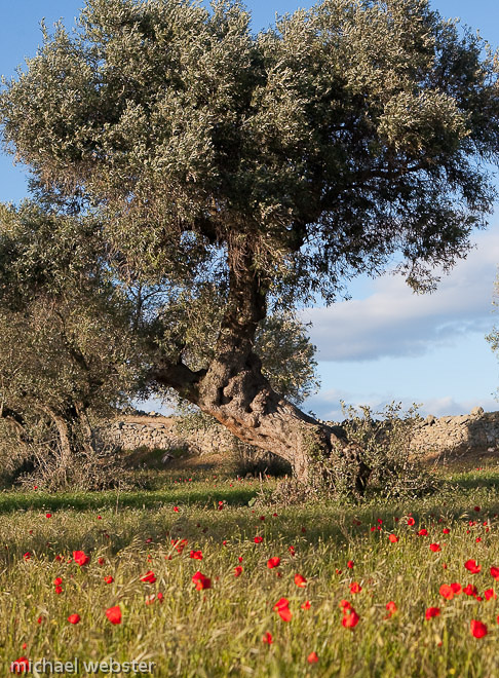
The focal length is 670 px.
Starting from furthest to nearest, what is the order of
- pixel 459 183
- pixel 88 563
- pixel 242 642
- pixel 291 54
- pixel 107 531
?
pixel 459 183
pixel 291 54
pixel 107 531
pixel 88 563
pixel 242 642

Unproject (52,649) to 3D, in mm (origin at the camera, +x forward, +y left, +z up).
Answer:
(4660, 1359, -2147)

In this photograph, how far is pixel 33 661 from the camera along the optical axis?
14.9 feet

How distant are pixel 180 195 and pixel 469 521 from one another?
847cm

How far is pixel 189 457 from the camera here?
36375mm

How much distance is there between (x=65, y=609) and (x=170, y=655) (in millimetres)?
1992

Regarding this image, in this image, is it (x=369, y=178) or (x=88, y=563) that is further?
(x=369, y=178)

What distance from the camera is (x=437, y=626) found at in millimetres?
4496

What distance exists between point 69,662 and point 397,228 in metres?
16.1

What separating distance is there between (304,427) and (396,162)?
22.7 ft

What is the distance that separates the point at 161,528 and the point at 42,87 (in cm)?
1081

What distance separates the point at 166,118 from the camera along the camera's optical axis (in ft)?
47.5

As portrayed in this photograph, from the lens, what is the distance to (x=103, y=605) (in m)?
5.44

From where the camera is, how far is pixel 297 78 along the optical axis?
49.2 feet

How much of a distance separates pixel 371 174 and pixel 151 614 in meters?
13.9

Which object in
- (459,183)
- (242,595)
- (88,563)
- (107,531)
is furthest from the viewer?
(459,183)

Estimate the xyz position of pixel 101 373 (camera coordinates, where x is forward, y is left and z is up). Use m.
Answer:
(22.38, 4.92, -1.14)

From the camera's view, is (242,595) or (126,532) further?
(126,532)

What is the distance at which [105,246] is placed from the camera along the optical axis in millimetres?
15836

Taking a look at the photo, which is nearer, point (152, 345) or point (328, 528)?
point (328, 528)

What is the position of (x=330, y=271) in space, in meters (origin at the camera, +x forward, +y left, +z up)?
(18.17, -2.17, 1.81)

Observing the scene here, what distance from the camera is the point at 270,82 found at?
14.6 metres

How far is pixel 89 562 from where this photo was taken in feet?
24.8
